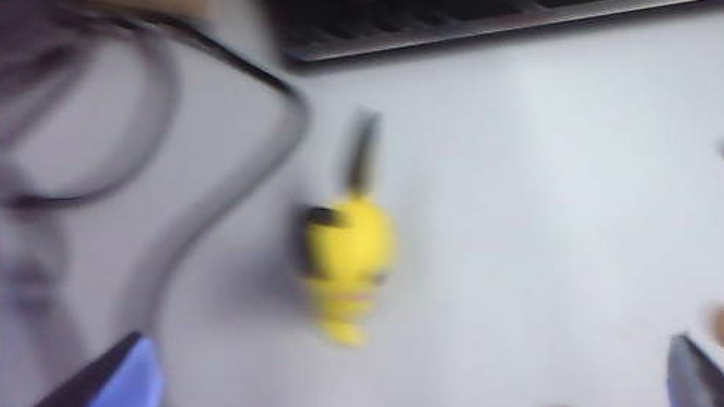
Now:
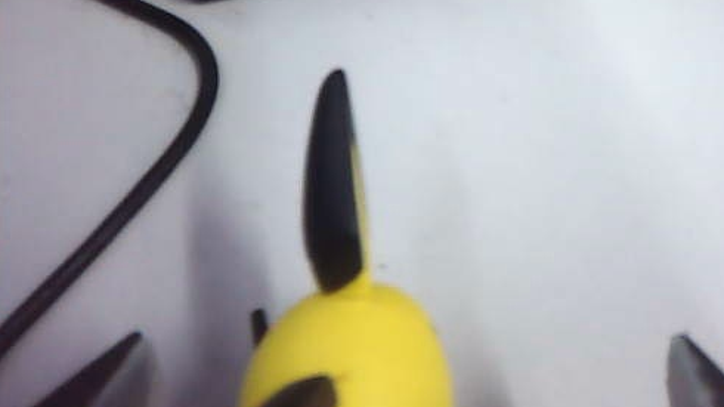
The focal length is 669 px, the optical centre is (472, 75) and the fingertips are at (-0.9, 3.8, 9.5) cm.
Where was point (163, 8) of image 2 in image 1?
[280, 79]
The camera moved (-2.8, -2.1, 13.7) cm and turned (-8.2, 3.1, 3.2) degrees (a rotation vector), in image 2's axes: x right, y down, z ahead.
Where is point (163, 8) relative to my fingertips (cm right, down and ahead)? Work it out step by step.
Same point in image 1: (280, 79)
Lens distortion: small
Without the rotation = (280, 79) rotated by (8.2, -3.1, -3.2) degrees = (236, -6)
Parallax in x = 236 − 163 = 73 px
Pixels from centre = 236 − 472 = -236 px
Depth = (focal length × move right − pixels from centre × move ahead) ÷ parallax = (669 × (-2.8) − (-236) × 13.7) ÷ 73 = (-1873.2 − (-3233.2)) ÷ 73 = 1360 ÷ 73 = 18.6 cm
Right of the camera = (x − centre x) × depth ÷ focal length = (163 − 472) × 18.6 ÷ 669 = -8.6 cm
Down from the camera = (y − centre y) × depth ÷ focal length = (8 − 75) × 18.6 ÷ 669 = -1.9 cm
From the fingertips = (right, down, depth) − fingertips = (-8.6, -1.9, 18.6) − (-0.9, 3.8, 9.5) = (-7.7, -5.7, 9.1) cm
Between the fingers? no
